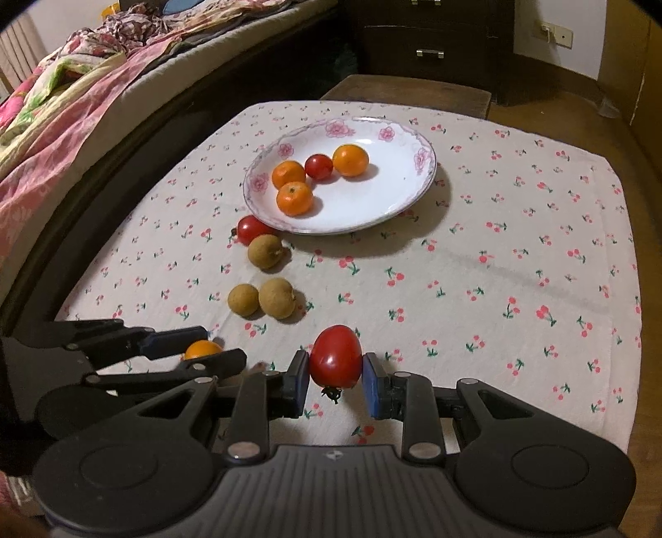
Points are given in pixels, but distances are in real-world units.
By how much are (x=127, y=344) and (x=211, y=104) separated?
48.7 cm

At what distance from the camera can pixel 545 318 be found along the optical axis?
0.191m

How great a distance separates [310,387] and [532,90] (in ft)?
4.536

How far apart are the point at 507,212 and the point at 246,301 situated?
0.243 meters

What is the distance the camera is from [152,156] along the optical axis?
0.390 meters

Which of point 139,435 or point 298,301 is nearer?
point 139,435

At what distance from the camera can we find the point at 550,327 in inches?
7.36

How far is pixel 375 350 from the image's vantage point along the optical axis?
21.0 centimetres

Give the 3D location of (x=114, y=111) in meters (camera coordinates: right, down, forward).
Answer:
(-0.313, -0.251, 0.302)

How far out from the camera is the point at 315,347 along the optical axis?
0.148m

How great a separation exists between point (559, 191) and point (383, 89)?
1.140 feet

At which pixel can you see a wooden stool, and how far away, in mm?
[406,93], 429 mm

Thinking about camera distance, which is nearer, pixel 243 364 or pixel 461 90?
pixel 243 364

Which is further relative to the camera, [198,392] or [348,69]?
[348,69]

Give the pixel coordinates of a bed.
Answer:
(83,95)

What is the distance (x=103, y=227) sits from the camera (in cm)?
34.6

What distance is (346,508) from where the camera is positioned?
1.59 inches

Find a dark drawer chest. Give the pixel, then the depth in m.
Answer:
(430, 45), 0.745 m

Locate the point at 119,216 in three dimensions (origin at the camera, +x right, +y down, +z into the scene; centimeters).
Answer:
(-31.6, -10.5, 36.6)

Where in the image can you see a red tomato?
(336, 356)

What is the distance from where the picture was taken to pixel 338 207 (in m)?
0.280
